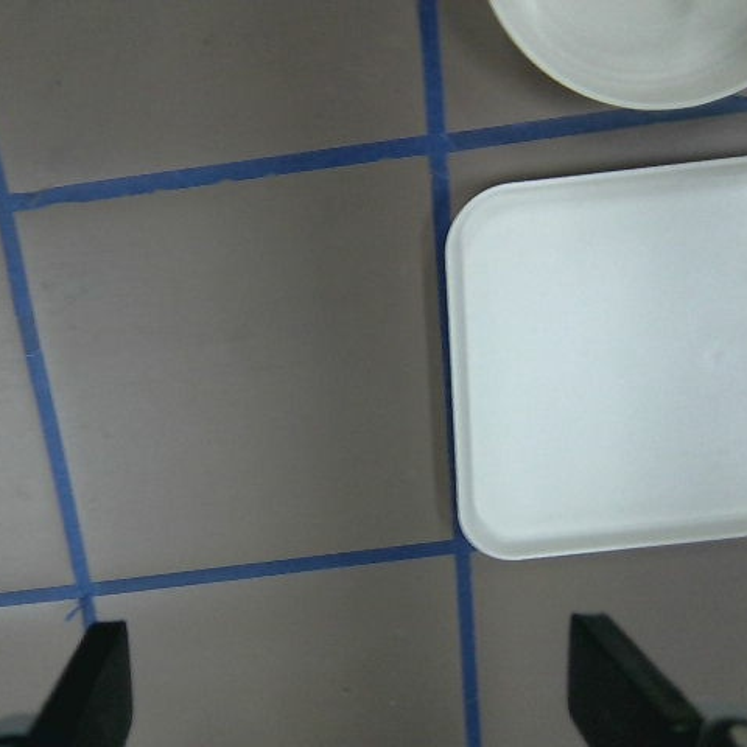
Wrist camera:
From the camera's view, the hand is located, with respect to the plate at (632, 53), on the left.
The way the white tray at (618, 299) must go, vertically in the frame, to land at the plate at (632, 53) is up.
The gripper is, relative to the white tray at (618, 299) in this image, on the left.
